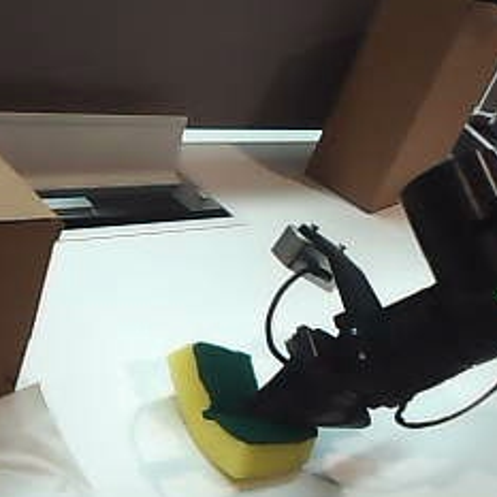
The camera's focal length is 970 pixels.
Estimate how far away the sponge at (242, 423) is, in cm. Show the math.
Physical span ≈ 10.5 cm
Edges: (177, 352), (286, 472)
Span in the image = √((286 − 177)² + (472 − 352)²) = 162 px
Depth = focal length × physical span / span in the image = 970 × 10.5 / 162 = 62.9 cm
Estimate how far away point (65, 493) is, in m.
0.459
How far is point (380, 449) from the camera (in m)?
0.698
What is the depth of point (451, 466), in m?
0.710
